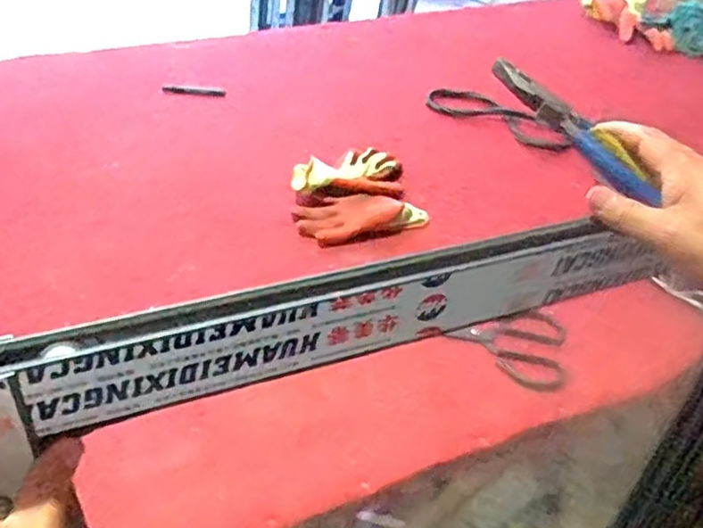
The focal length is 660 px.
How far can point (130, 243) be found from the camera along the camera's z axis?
1130 millimetres

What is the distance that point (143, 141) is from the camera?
137.7cm

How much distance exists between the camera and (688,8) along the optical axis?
2031 mm

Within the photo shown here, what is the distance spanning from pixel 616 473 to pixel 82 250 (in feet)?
4.099

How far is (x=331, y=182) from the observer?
118.3cm

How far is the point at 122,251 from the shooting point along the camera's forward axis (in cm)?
112.6

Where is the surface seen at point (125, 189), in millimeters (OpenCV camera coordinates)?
(-423, -139, 1239)

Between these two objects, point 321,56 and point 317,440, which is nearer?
point 317,440

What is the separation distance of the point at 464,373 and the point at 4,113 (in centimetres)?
100.8

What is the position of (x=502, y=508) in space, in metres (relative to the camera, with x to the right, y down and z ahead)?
(0.315, 0.510, 1.379)

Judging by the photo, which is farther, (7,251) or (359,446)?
(7,251)

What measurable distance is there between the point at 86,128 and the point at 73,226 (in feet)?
1.014

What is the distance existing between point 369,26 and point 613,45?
2.592 feet

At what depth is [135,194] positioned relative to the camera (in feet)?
4.032

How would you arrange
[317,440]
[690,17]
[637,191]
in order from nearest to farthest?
[637,191] → [317,440] → [690,17]

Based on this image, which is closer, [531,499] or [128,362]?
[128,362]

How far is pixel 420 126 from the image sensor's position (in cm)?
155.0

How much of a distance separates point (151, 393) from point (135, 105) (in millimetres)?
1177

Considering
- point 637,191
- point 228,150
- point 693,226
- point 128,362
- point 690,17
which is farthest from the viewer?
point 690,17

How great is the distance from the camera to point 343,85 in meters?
1.646

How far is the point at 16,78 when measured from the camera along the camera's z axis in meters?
1.365

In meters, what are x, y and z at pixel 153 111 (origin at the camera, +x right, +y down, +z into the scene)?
(-0.434, -0.336, 1.454)

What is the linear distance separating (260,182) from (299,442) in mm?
596
